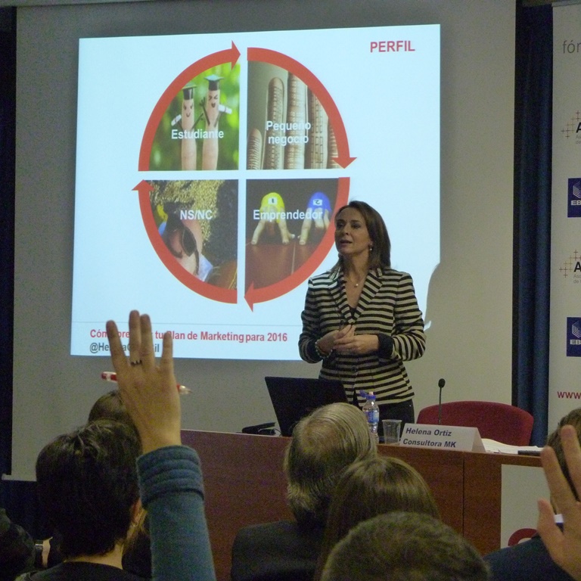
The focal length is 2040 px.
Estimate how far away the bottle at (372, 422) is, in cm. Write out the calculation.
Endpoints: (365, 394), (378, 443)
True span ≈ 17.9 cm
Span in pixels = √((378 - 365)² + (443 - 394)²) = 51 px
Depth = focal length × true span / span in pixels = 2040 × 17.9 / 51 = 716.0 cm
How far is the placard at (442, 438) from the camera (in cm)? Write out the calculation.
Endpoints: (401, 434), (482, 440)
True span ≈ 27.9 cm
Span in pixels = √((482 - 401)² + (440 - 434)²) = 81 px
Depth = focal length × true span / span in pixels = 2040 × 27.9 / 81 = 702.7 cm
